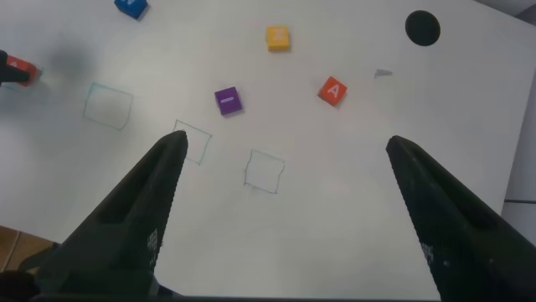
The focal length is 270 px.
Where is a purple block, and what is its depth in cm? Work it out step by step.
Position in the image: (229, 104)
Edge pixels: (224, 89), (232, 111)
Span in pixels = sqrt((232 - 224)**2 + (111 - 89)**2) = 23 px
Physical span ~ 3.2 cm
Depth = focal length * physical span / span in pixels = 270 * 3.2 / 23 = 37.6 cm
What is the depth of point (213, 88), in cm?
38.2
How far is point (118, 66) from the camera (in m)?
0.370
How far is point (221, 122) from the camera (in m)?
0.378
